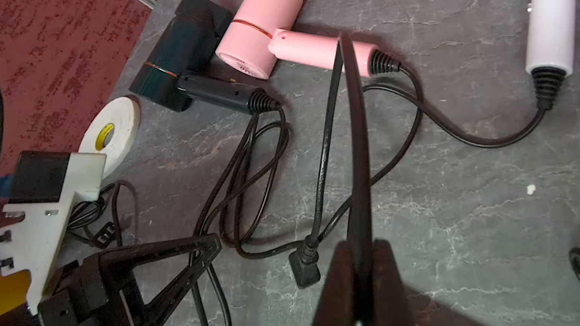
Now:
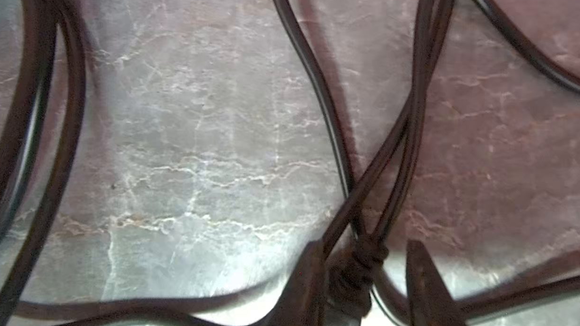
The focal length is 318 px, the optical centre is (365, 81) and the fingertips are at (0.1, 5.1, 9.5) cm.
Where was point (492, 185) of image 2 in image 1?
[444, 188]
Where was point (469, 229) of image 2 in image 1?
[436, 209]
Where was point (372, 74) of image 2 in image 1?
[394, 147]
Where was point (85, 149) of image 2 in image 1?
[290, 188]
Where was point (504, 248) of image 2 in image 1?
[452, 216]
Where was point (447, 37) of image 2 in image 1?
[420, 130]
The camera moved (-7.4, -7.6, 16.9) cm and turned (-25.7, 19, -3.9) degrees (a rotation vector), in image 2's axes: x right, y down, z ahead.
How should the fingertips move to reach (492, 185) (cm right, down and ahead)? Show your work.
In image 1: (444, 188)
Lens distortion: small
Without the rotation = (444, 188) rotated by (25.7, -19, 3.9) degrees = (332, 41)
Parallax in x = 332 - 492 = -160 px
Pixels from centre = 332 - 365 = -33 px
Depth = (focal length * move right - pixels from centre * move ahead) / parallax = (318 * (-7.4) - (-33) * 16.9) / (-160) = (-2353.2 - (-557.7)) / (-160) = -1795.5 / (-160) = 11.2 cm
Right of the camera ~ 4.5 cm
Down from the camera ~ 3.4 cm
From the fingertips = (right, down, depth) - fingertips = (4.5, 3.4, 11.2) - (0.1, 5.1, 9.5) = (4.4, -1.7, 1.7) cm
Would closing now pinch that exact spot? no
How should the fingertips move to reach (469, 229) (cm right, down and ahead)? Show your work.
In image 1: (436, 209)
Lens distortion: small
Without the rotation = (436, 209) rotated by (25.7, -19, 3.9) degrees = (323, 59)
Parallax in y = 59 - 229 = -170 px
Pixels from centre = 59 - 81 = -22 px
Depth = (focal length * move down - pixels from centre * move ahead) / parallax = (318 * (-7.6) - (-22) * 16.9) / (-170) = (-2416.8 - (-371.8)) / (-170) = -2045 / (-170) = 12.0 cm
Right of the camera ~ 4.0 cm
Down from the camera ~ 5.3 cm
From the fingertips = (right, down, depth) - fingertips = (4.0, 5.3, 12.0) - (0.1, 5.1, 9.5) = (3.9, 0.2, 2.5) cm
Would closing now pinch that exact spot? no
